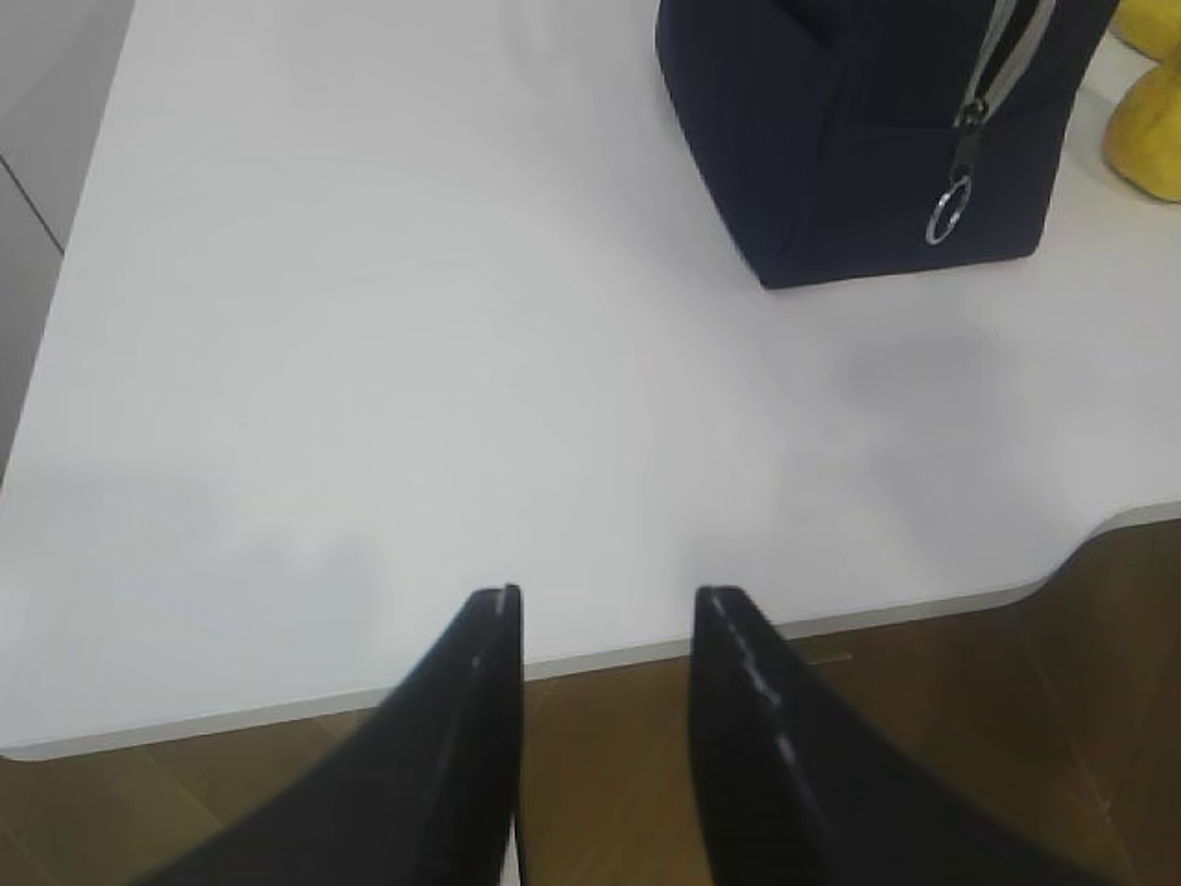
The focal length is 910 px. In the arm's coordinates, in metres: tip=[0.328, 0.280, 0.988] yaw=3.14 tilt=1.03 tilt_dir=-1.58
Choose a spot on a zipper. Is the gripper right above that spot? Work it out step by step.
Zipper: pixel (982, 102)
Going straight down, the gripper lands: below the picture
Error right in the picture ~ 0.155 m
Error up in the picture ~ 0.277 m
Picture right, in the arm's axes = (cos(yaw), sin(yaw)) = (cos(3.14), sin(3.14)) = (-1.000, 0.002)
Picture up, in the arm's axes = (-sin(yaw), cos(yaw)) = (-0.002, -1.000)
Move = error right * picture right + error up * picture up = 0.155 * (-1.000, 0.002) + 0.277 * (-0.002, -1.000) = (-0.156, -0.277) m
Target = tip + move = (0.328, 0.280) + (-0.156, -0.277) = (0.172, 0.003) m
Length of the move = sqrt((-0.156)**2 + (-0.277)**2) = 0.318 m
Lined up (within 0.02 m)? 0.318 >= 0.02, so no
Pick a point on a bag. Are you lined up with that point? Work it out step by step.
Bag: pixel (871, 137)
Going straight down, the gripper lands: below the picture
Error right in the picture ~ 0.113 m
Error up in the picture ~ 0.271 m
Picture right, in the arm's axes = (cos(yaw), sin(yaw)) = (cos(3.14), sin(3.14)) = (-1.000, 0.002)
Picture up, in the arm's axes = (-sin(yaw), cos(yaw)) = (-0.002, -1.000)
Move = error right * picture right + error up * picture up = 0.113 * (-1.000, 0.002) + 0.271 * (-0.002, -1.000) = (-0.114, -0.271) m
Target = tip + move = (0.328, 0.280) + (-0.114, -0.271) = (0.214, 0.009) m
Length of the move = sqrt((-0.114)**2 + (-0.271)**2) = 0.294 m
Lined up (within 0.02 m)? 0.294 >= 0.02, so no
